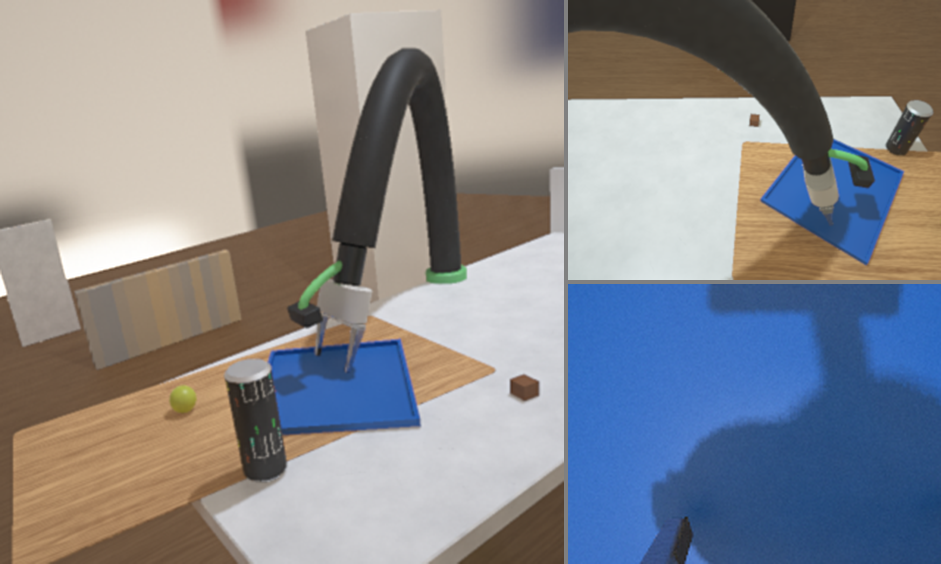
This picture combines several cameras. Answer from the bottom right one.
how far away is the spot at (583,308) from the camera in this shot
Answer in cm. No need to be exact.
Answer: 10 centimeters
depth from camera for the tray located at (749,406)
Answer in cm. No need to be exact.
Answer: 9 centimeters
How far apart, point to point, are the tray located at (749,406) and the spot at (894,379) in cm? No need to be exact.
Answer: 5 centimeters
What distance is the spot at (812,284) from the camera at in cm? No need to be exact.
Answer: 9 centimeters
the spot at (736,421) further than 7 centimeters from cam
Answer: Yes
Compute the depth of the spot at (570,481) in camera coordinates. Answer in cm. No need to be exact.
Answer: 10 centimeters
